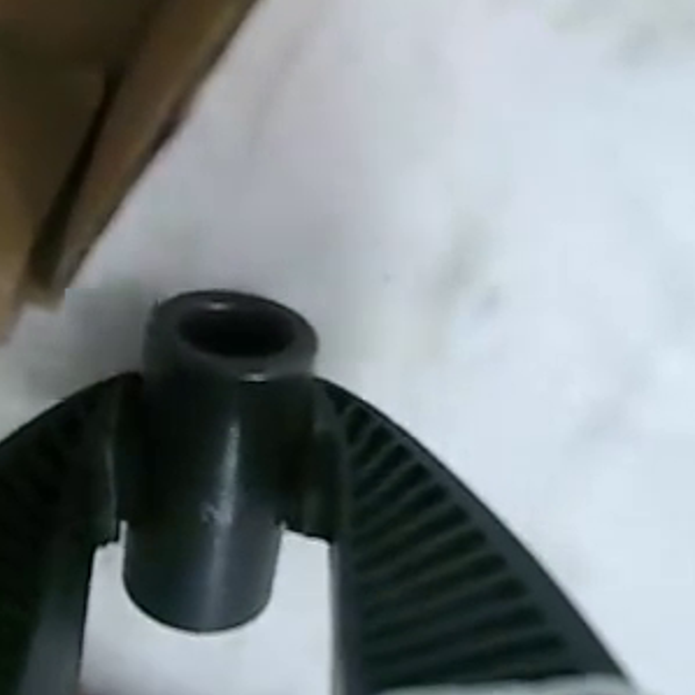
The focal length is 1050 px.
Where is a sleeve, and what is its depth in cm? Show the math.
Position in the image: (219, 498)
Opposite edges: (226, 291), (226, 631)
Apparent size = 631 - 291 = 340 px
Physical size ≈ 4.0 cm
Depth = focal length * physical size / apparent size = 1050 * 4.0 / 340 = 12.4 cm
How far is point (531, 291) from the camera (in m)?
0.119
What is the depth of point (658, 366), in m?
0.123
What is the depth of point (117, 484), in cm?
11.4
